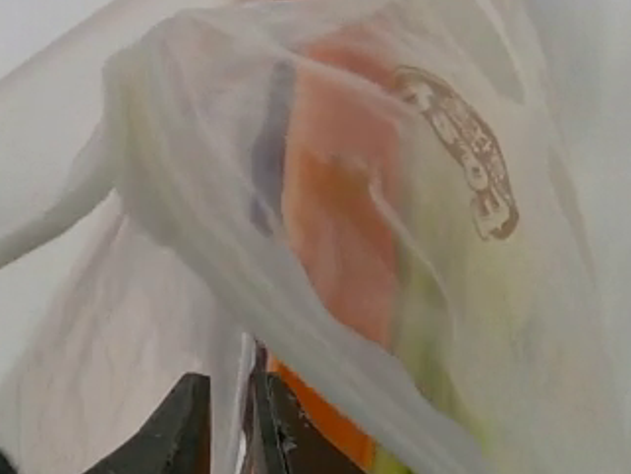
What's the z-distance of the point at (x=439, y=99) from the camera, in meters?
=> 0.24 m.
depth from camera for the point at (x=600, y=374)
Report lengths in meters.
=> 0.24 m.
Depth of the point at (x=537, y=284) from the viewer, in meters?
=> 0.24 m.
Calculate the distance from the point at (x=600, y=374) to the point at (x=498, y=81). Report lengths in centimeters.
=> 10 cm.
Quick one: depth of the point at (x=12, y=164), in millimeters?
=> 346 mm.
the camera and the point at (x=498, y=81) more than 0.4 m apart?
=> No.
